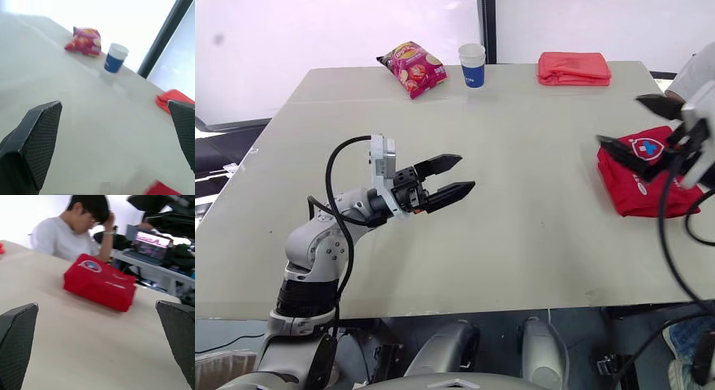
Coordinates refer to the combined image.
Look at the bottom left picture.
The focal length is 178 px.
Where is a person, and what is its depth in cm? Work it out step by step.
Location: (71, 232)
Endpoints: (45, 219), (112, 225)
Span in the image = √((112 - 45)² + (225 - 219)²) = 67 px
Physical span ≈ 37.0 cm
Distance = focal length · physical span / span in the image = 178 · 37.0 / 67 = 98.3 cm
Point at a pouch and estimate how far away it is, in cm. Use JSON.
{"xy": [99, 281], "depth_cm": 41.8}
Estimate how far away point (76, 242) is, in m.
1.033
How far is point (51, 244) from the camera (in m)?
0.864
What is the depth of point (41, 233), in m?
0.845
